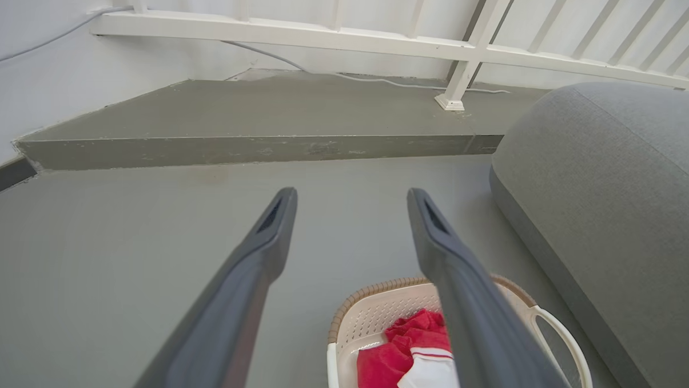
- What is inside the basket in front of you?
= A red and white piece of cloth is in the basket.
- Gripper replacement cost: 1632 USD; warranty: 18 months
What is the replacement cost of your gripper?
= 1632 USD
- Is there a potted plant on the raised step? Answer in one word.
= No
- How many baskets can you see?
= There is one basket.
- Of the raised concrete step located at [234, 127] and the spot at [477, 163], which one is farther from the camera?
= spot at [477, 163]
